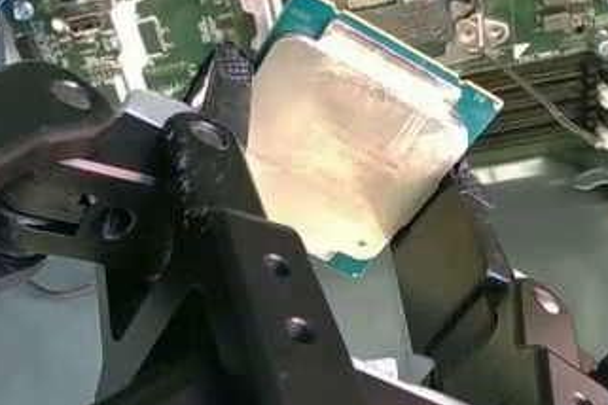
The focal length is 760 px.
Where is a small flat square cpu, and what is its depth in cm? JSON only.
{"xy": [349, 144], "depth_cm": 14.3}
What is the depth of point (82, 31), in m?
0.299
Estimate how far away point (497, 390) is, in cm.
10.2
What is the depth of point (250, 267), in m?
0.083
